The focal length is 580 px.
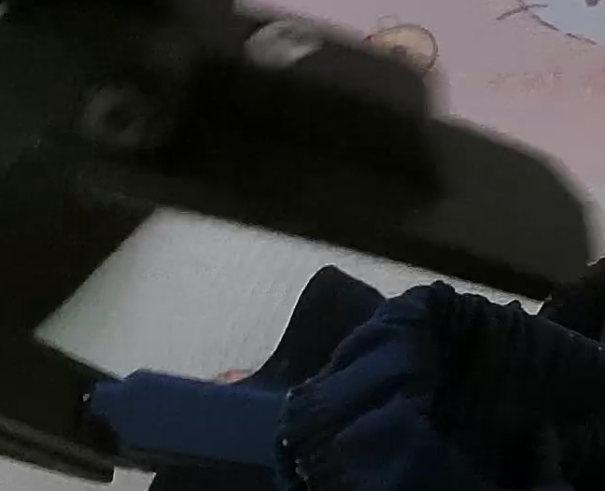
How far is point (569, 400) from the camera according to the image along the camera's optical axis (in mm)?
95

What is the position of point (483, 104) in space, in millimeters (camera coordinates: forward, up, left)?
(447, 119, -140)

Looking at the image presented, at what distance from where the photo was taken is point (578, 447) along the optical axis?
9.5 centimetres

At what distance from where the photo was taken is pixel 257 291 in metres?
0.352

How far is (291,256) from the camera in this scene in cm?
37.1

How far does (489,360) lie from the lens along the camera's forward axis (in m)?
0.094

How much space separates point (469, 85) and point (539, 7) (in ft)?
0.316

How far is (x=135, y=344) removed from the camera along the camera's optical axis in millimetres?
352

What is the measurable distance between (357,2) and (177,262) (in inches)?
11.23

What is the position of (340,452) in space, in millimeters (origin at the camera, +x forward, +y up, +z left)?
(84, -31, -5)

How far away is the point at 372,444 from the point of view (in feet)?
0.272

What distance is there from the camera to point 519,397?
0.094m

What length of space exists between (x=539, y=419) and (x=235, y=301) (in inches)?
10.63

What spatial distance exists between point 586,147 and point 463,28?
0.541 feet

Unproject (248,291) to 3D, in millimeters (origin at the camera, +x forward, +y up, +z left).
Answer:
(355, -27, 33)

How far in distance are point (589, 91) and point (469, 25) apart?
119 millimetres

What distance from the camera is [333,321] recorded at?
6.95 inches
